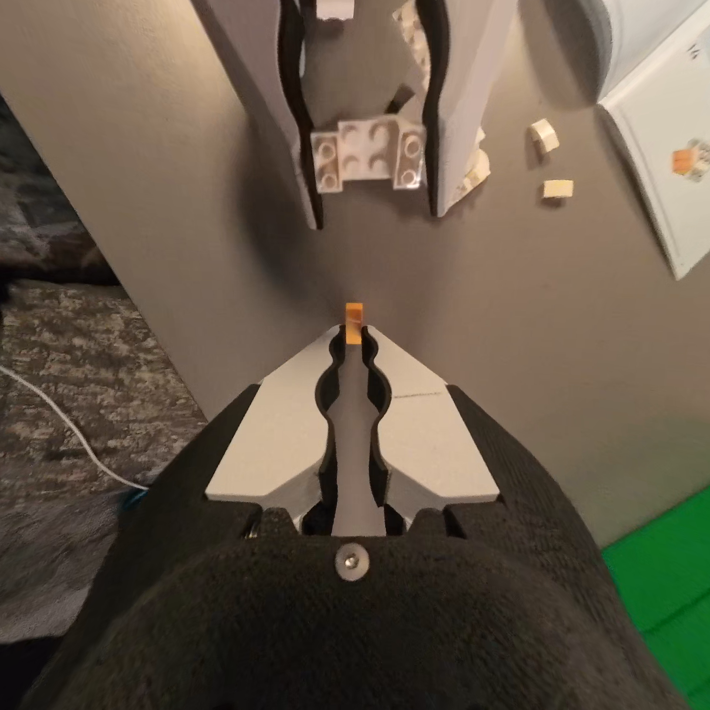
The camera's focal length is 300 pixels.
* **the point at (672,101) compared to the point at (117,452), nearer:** the point at (672,101)
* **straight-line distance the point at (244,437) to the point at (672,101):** 11.1 inches
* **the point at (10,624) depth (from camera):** 33.8 inches
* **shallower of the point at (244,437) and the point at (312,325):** the point at (244,437)
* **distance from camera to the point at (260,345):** 6.0 inches
